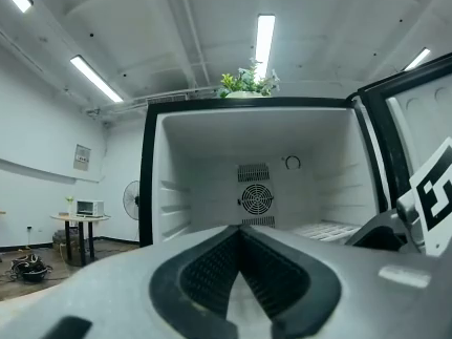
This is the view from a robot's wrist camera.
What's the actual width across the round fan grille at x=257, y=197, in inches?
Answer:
Something like 3.3 inches.
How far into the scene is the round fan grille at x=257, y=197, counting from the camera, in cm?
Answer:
Roughly 41.5 centimetres from the viewpoint.
